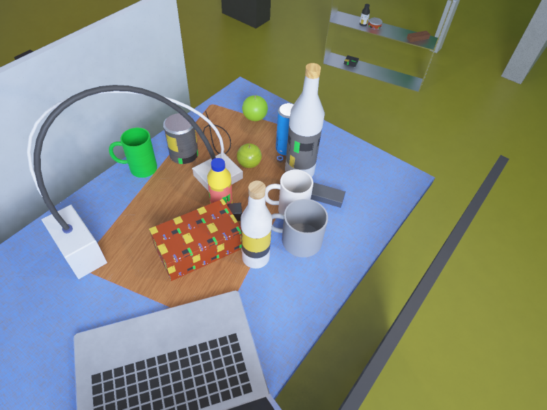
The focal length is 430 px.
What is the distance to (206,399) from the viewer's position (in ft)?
2.44

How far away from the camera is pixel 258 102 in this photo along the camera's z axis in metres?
1.17

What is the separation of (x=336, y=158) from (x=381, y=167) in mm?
121

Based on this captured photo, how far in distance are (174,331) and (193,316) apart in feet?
0.15

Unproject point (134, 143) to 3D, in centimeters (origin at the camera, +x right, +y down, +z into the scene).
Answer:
(-33.9, -15.1, 105.4)

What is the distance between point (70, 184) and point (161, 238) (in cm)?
64.6

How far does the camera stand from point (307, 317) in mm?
858

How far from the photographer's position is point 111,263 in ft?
3.00

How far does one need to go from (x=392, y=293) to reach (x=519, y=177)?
110.2 centimetres

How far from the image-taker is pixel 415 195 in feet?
3.51

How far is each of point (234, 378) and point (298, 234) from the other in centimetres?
29.9

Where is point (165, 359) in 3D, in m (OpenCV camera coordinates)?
(-0.196, 0.279, 0.783)

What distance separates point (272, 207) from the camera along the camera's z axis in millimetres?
1025

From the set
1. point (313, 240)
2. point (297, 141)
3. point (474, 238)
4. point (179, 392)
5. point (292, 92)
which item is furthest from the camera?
point (292, 92)

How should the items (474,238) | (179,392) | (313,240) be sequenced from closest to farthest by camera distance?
(179,392)
(313,240)
(474,238)

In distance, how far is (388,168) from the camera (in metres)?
1.12

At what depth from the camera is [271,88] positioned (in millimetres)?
2779

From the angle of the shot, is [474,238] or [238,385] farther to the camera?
[474,238]

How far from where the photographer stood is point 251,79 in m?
2.83

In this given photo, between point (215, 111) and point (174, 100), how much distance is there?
1.192ft

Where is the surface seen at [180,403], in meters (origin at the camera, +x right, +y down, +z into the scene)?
(-0.159, 0.339, 0.739)

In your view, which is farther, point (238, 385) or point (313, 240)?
point (313, 240)
